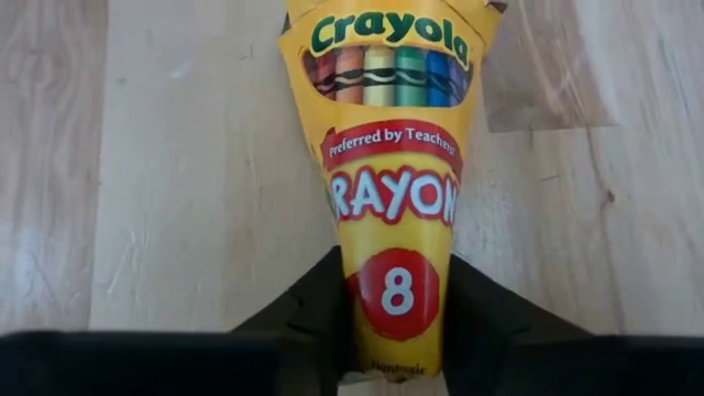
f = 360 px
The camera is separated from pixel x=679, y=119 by 3.5 in.
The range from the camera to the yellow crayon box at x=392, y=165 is 2.9 in.
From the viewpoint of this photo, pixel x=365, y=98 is 3.0 in away.
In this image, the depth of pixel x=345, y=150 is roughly 3.0 in.
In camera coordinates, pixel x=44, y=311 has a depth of 3.6 in.
